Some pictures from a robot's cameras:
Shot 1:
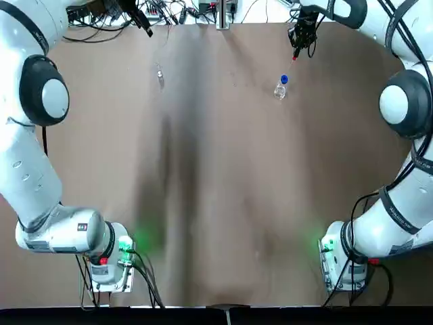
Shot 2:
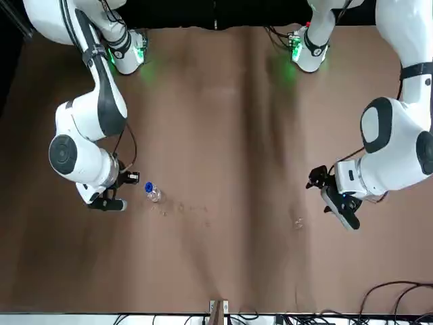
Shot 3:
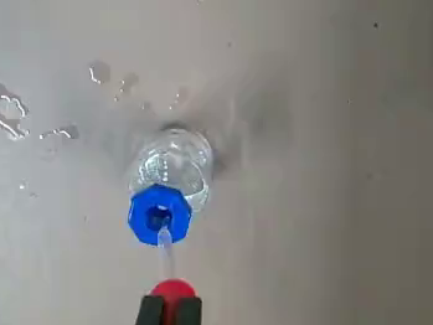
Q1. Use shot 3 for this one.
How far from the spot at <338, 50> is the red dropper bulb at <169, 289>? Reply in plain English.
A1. About 243 millimetres, straight-line.

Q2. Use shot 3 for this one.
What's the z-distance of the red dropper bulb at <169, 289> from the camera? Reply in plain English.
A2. It's 157 millimetres away.

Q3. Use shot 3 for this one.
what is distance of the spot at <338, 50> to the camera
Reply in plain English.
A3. That's 341 millimetres.

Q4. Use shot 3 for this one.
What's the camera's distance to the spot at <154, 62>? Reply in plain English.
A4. 348 millimetres.

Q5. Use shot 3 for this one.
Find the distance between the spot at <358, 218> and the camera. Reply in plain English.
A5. It's 382 millimetres away.

